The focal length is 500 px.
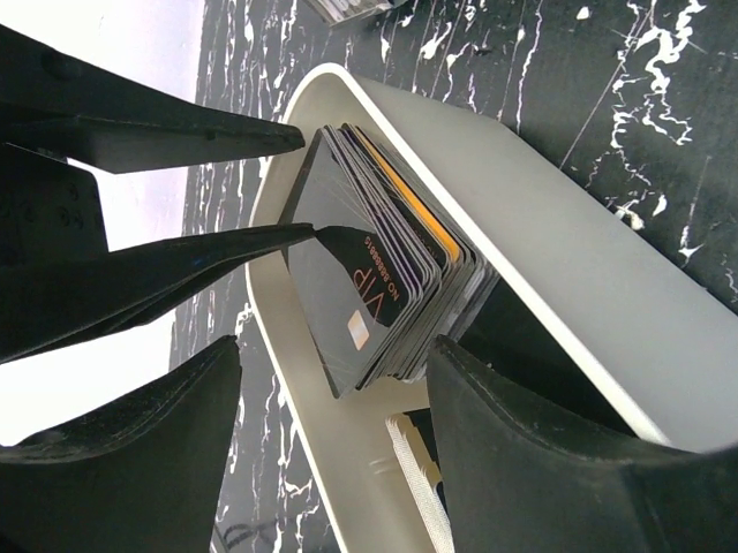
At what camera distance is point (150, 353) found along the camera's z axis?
2.185 feet

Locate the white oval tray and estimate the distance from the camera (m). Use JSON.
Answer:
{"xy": [564, 288], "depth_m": 0.101}

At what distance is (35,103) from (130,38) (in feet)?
1.78

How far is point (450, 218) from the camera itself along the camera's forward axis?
0.16 metres

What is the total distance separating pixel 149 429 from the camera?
0.08m

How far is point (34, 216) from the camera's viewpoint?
0.14 meters

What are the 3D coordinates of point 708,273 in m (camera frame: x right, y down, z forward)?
(0.095, -0.001, 0.144)

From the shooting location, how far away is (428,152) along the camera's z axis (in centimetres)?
13.1

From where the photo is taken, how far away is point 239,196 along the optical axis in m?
0.47

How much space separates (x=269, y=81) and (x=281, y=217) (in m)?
0.25

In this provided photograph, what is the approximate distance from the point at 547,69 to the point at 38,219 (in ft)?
0.60

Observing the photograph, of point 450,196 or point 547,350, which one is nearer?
point 450,196

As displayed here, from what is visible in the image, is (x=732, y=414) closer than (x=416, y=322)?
Yes

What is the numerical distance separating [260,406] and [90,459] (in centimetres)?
35.6

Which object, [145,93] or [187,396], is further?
[145,93]

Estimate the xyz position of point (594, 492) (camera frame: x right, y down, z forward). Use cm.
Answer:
(2.4, 2.3, 5.4)

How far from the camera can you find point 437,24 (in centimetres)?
24.3

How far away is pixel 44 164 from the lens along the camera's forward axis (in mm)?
149
